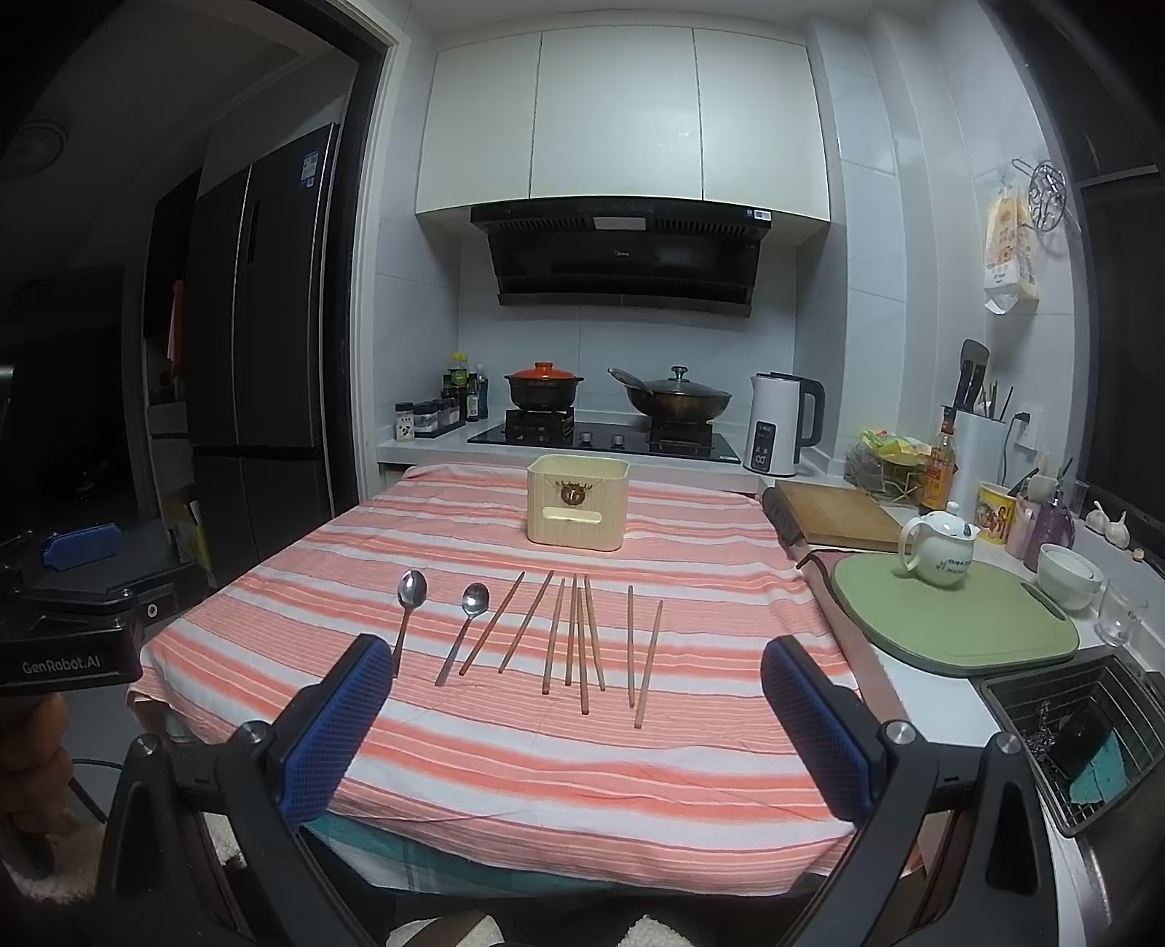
<question>Where should a robot be, left or right of the white kettle near (774, 445), to pull it away from the side edge of the picture it's nearest?</question>
<answer>Left</answer>
<question>With two side-by-side cameras at this spot, which would have the smaller pixel offset between views: the white teapot near (944, 544) or the stove near (531, 429)?</question>
<answer>The stove</answer>
<question>A cursor meant for the stove near (531, 429) was placed on the white kettle near (774, 445) by mistake. Which direction, as seen in this photo, corrects it: left or right?</question>
<answer>Left</answer>
<question>With the gripper at the image centre, which of its sides is less likely to bump the wooden cutting board near (843, 517), left or right?</question>
<answer>Left</answer>
<question>Numbering them 1 and 2 from the left in this photo, which gets number 1, the white teapot near (944, 544) or the stove near (531, 429)?</question>
<answer>The stove</answer>
